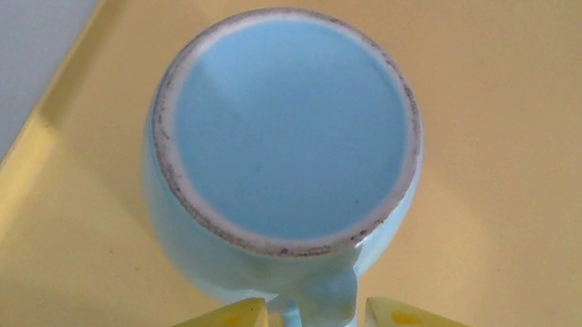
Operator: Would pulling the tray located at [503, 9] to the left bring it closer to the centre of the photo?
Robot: yes
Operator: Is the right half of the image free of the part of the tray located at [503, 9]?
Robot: no
